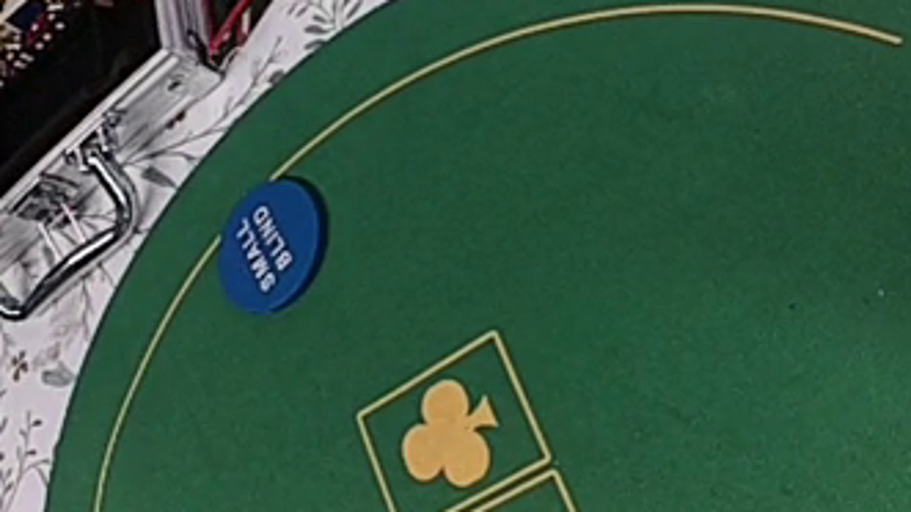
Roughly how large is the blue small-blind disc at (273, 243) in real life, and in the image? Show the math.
Real size ≈ 4.9 cm
Edges: (250, 312), (295, 179)
Apparent size = √((295 - 250)² + (312 - 179)²) = 140 px
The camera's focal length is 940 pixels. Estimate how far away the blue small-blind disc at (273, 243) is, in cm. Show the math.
Distance from the camera = focal length × real size / apparent size = 940 × 4.9 / 140 = 32.9 cm
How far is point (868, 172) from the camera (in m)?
0.237
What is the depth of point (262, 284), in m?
0.316
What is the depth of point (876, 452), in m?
0.217
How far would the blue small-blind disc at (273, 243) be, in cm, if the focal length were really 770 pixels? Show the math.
Distance from the camera = focal length × real size / apparent size = 770 × 4.9 / 140 = 27.0 cm
